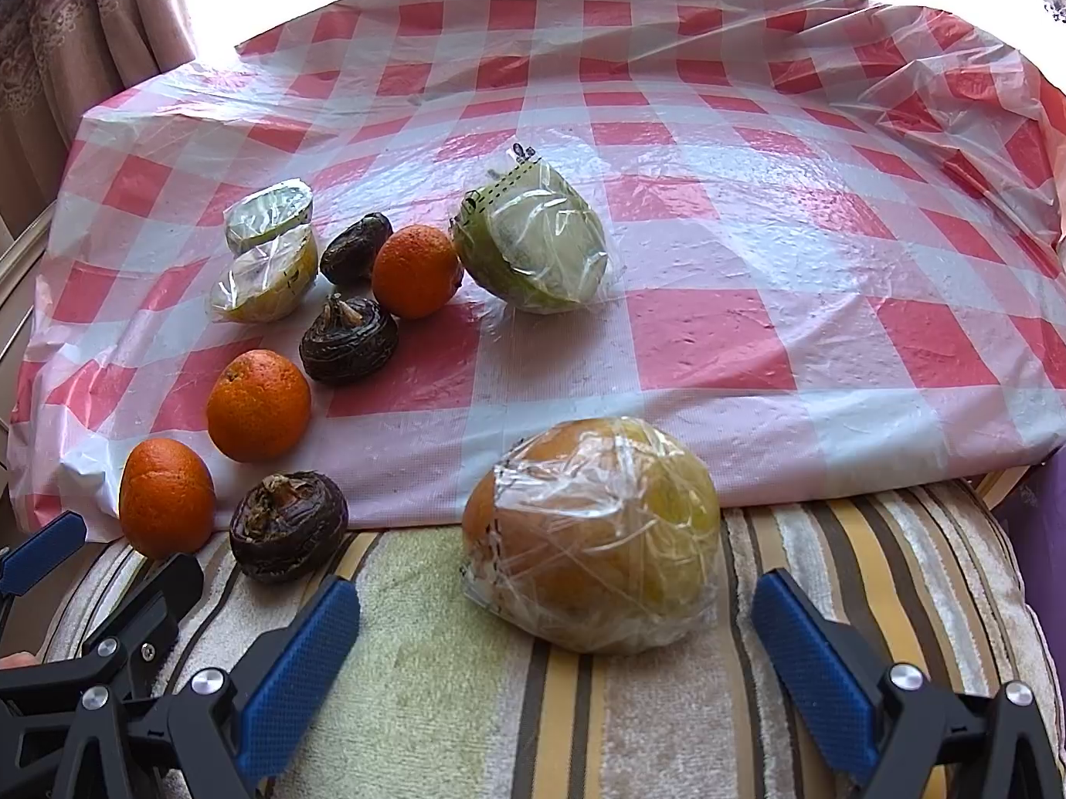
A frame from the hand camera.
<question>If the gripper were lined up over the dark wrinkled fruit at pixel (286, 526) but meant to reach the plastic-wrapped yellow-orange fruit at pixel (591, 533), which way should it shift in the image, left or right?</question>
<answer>right</answer>
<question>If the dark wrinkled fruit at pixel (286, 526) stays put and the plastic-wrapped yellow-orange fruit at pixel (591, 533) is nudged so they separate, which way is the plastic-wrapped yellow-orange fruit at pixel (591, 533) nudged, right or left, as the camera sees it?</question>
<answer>right</answer>
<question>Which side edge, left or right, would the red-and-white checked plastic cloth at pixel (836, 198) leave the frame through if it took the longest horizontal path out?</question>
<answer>left</answer>
